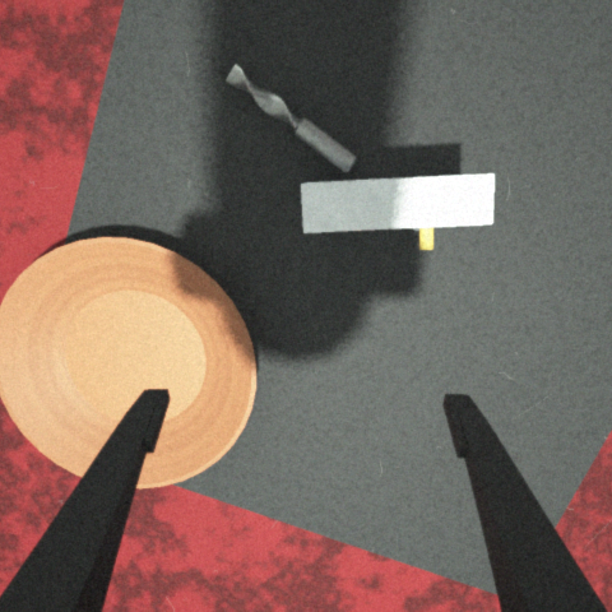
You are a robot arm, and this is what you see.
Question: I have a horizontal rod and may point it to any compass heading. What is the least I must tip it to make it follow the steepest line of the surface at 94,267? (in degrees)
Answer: 34 deg

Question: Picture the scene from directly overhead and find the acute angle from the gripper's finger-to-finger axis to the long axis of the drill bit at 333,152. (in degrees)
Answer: 35 deg

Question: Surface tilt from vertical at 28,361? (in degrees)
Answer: 56 deg

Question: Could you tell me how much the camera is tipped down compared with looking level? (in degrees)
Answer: 76 deg

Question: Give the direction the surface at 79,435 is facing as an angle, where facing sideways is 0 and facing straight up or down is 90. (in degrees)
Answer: 56 deg

